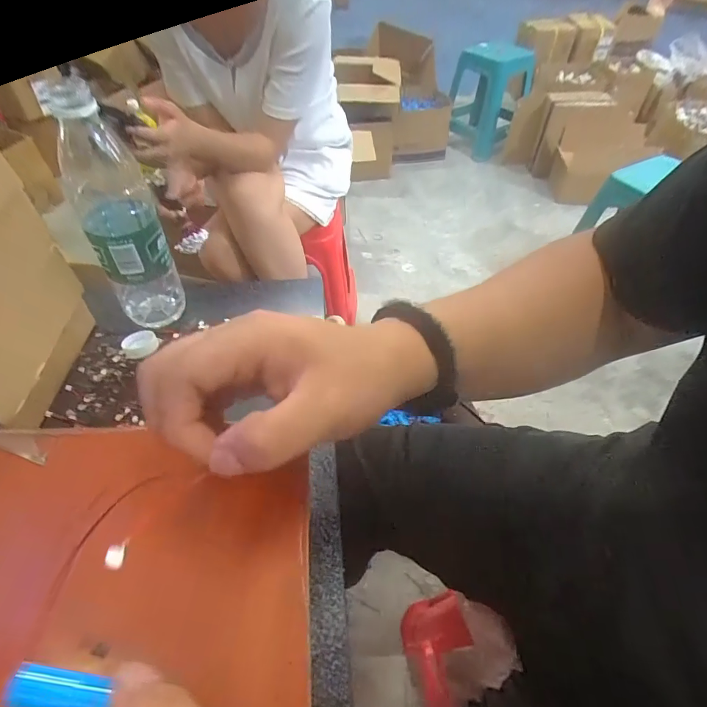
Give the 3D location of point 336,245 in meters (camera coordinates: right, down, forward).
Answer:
(-0.046, -0.289, 1.118)

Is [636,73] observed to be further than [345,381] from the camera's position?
Yes

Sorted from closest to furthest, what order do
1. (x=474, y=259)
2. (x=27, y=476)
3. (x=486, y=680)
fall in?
1. (x=27, y=476)
2. (x=486, y=680)
3. (x=474, y=259)

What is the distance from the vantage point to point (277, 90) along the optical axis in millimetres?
778

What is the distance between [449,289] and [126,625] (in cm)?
146.8

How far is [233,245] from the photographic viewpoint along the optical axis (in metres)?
0.845

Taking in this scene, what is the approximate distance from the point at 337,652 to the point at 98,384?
1.026ft

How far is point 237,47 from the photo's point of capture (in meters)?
0.843

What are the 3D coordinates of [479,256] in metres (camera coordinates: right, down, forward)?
(0.499, -0.385, 1.657)

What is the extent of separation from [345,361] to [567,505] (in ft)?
1.061

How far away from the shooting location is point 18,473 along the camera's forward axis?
22.8 cm

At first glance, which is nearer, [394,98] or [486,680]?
[486,680]

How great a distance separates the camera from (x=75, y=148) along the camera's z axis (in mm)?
342

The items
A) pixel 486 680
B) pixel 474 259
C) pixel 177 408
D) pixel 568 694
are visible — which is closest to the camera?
pixel 177 408

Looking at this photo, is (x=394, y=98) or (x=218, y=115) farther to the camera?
(x=394, y=98)

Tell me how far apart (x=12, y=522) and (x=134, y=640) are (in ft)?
0.291

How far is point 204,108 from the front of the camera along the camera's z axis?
846 millimetres

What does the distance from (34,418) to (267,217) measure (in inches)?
22.38

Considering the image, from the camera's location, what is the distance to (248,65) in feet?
2.882

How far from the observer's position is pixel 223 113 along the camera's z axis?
838 millimetres

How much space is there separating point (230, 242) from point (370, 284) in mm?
802

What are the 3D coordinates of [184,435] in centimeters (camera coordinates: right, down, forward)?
(-6.8, 3.3, 17.0)

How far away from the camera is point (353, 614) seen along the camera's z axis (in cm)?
87.6
